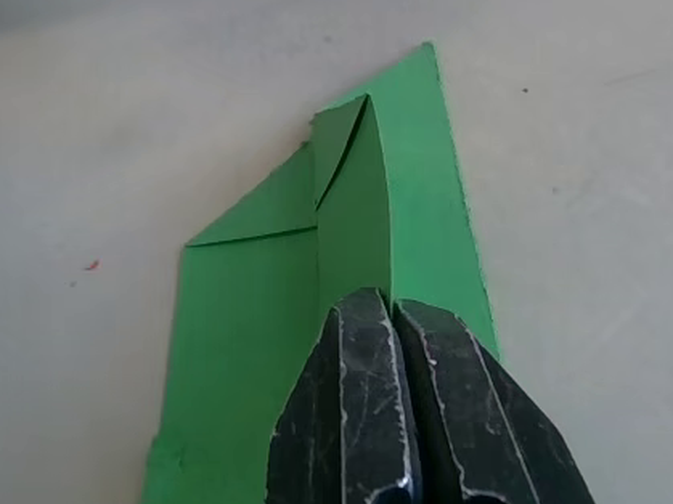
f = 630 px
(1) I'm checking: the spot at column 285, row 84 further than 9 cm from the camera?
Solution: Yes.
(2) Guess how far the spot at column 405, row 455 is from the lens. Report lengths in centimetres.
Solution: 6.1 cm.
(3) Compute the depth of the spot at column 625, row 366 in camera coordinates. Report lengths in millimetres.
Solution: 122 mm.
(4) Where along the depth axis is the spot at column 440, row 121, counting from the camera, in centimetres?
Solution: 16.7 cm.
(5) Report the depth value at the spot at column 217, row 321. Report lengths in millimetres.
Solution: 150 mm.
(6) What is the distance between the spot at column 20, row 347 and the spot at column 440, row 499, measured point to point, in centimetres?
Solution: 12.5 cm.
